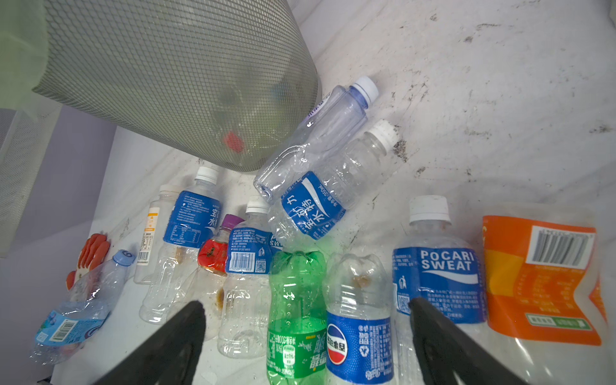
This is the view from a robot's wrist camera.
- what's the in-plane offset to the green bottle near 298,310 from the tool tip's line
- Left: 4 mm, down: 104 mm
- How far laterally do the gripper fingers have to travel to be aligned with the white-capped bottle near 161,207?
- Left: 229 mm
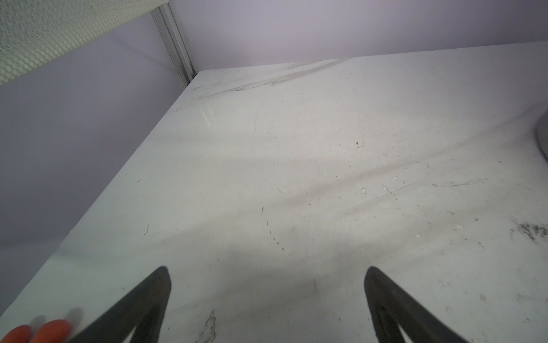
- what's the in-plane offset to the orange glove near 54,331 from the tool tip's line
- Left: 149 mm, down: 68 mm
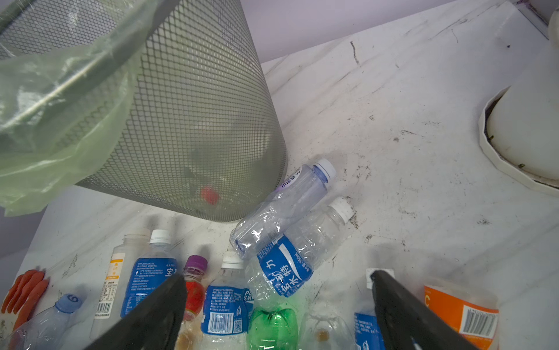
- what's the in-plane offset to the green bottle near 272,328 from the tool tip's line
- Left: 3 mm, down: 166 mm
